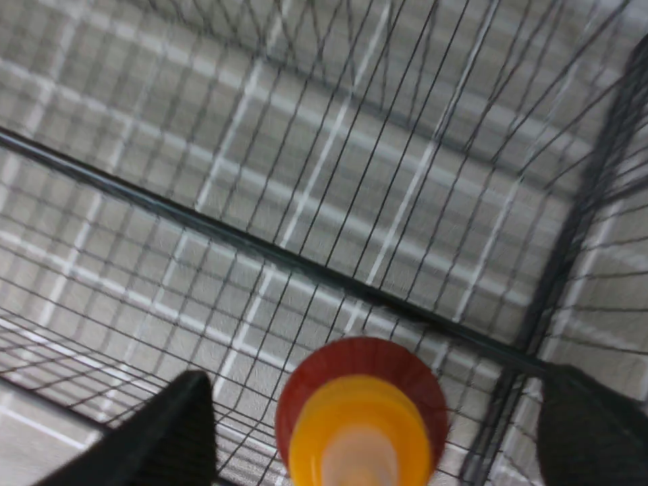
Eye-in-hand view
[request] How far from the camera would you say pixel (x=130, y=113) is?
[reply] 32.3 cm
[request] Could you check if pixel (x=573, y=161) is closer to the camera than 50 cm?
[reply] yes
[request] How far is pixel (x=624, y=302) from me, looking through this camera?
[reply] 31.8 cm
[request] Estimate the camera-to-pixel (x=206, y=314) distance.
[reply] 32.4 cm
